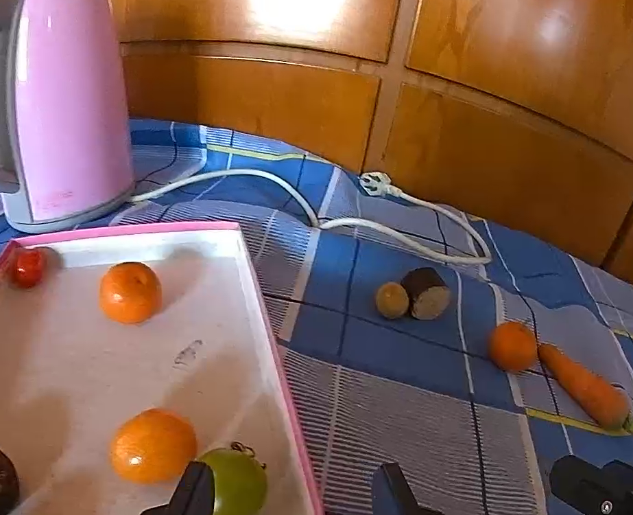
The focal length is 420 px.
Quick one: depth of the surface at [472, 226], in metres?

0.495 m.

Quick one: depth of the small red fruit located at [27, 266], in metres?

0.258 m.

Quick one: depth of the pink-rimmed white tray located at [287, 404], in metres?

0.182 m.

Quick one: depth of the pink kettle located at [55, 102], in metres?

0.288 m.

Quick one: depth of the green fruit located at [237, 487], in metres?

0.144 m.

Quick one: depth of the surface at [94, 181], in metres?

0.345 m.

